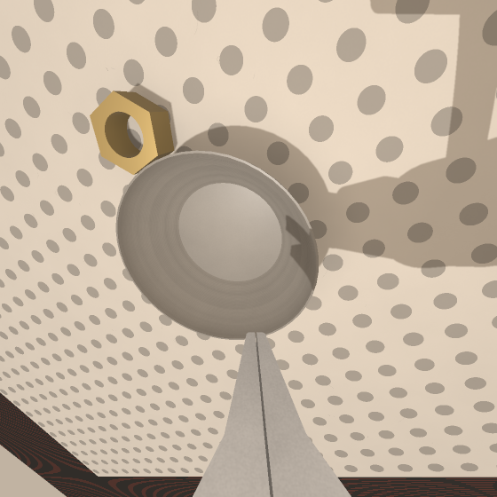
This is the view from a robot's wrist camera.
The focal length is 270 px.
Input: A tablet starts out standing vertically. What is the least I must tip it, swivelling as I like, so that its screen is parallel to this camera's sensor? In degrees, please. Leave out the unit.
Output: 59
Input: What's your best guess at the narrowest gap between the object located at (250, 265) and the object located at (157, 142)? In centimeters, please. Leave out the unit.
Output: 1.1
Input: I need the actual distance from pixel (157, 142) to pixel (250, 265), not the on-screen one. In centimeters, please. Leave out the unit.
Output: 9.8
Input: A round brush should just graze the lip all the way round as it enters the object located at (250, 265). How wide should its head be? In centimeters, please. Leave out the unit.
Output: 11.9
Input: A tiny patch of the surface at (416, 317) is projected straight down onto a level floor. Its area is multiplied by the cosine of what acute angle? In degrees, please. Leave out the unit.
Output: 0
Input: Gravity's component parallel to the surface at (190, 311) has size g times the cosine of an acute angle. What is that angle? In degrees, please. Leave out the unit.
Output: 27
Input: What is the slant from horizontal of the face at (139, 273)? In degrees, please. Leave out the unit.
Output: 70
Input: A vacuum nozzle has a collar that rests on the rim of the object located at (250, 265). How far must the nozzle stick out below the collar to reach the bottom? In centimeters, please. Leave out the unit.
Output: 3.5
